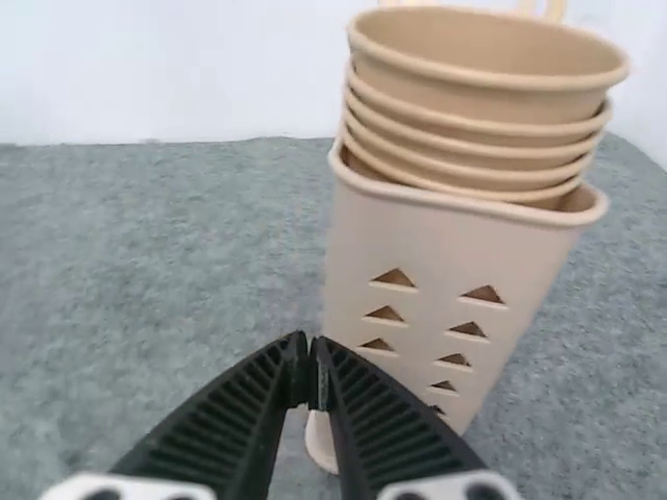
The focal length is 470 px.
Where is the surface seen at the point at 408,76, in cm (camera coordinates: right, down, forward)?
(1.8, -3.7, 10.5)

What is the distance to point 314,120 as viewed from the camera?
487 millimetres

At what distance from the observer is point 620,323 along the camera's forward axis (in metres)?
0.28

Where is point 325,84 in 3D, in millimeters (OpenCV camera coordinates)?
(-2, -158, 467)

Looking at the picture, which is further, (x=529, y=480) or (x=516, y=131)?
(x=529, y=480)

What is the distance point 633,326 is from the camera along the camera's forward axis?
0.27 metres

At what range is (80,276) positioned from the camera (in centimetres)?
28.5

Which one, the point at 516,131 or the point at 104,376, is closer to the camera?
the point at 516,131

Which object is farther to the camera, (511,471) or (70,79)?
(70,79)

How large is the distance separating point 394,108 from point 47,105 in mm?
436

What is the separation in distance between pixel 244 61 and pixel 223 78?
0.99 inches

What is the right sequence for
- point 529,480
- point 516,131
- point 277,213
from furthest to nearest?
point 277,213 → point 529,480 → point 516,131

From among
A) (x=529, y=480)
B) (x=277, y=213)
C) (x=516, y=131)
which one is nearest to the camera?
(x=516, y=131)

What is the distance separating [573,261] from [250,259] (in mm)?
208

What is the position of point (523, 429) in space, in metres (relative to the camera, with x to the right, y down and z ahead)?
(0.093, 0.088, 0.227)

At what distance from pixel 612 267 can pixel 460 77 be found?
10.44 inches

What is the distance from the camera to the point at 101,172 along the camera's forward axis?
36.2 cm

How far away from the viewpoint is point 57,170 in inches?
14.28

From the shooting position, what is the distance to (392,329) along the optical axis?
0.14 m

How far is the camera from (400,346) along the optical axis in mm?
143

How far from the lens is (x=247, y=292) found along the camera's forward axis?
0.918 feet

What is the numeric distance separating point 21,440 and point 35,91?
33.3 centimetres

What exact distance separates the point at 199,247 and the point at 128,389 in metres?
0.10
